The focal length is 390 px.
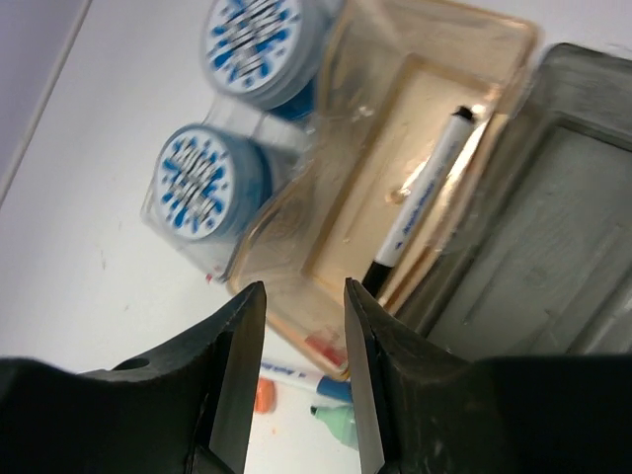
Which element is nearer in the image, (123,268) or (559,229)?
(559,229)

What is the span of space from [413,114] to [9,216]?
49.9 centimetres

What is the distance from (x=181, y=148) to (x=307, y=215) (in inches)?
3.16

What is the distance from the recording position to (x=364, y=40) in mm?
189

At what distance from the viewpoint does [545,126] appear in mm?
186

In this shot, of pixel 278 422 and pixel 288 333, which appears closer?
pixel 288 333

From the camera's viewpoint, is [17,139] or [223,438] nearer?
[223,438]

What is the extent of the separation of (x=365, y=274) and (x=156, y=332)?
0.662 feet

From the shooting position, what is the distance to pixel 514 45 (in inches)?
5.71

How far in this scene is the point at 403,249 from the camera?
0.719 ft

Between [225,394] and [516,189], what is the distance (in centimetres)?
17.2

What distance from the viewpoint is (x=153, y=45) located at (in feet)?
1.101

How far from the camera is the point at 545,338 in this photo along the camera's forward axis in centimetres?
18.8

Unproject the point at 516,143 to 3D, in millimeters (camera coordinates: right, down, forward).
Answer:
(96, -47, 188)

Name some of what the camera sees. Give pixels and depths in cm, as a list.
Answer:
- trays (415, 128): 22.0 cm

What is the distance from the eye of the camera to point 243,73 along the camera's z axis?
18.9 centimetres

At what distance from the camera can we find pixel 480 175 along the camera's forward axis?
0.153m

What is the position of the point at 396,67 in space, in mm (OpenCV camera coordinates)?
(45, -98, 221)
